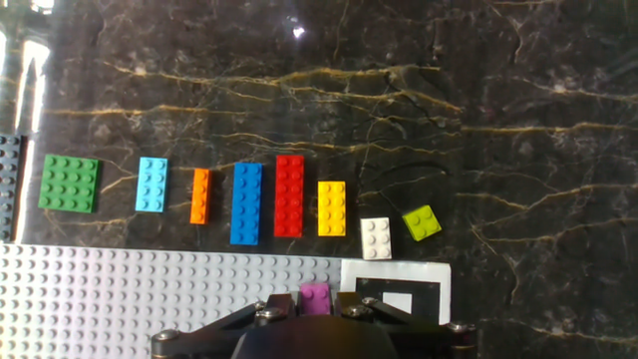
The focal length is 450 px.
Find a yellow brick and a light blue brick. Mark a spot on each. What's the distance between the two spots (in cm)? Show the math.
Yellow brick: at (331, 204), depth: about 26.6 cm
Light blue brick: at (154, 166), depth: about 27.1 cm
Offset in the image plane: about 10.9 cm
Depth offset = 27.1 - 26.6 = 0.5 cm
Straight-line distance = sqrt(offset in the image plane^2 + depth offset^2) = sqrt(10.9^2 + 0.5^2) = 10.9 cm
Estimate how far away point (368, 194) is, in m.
0.275
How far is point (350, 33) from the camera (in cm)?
28.1
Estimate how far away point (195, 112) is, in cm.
27.7
